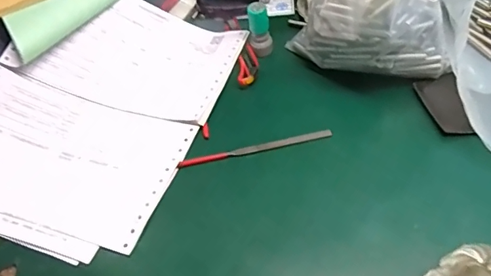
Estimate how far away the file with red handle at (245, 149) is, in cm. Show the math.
Edges: (177, 166), (331, 133)
Actual size ≈ 14.7 cm
Apparent size = √((331 - 177)² + (166 - 133)²) = 157 px
Focal length ≈ 460 px
Distance from the camera = focal length · actual size / apparent size = 460 · 14.7 / 157 = 43.1 cm
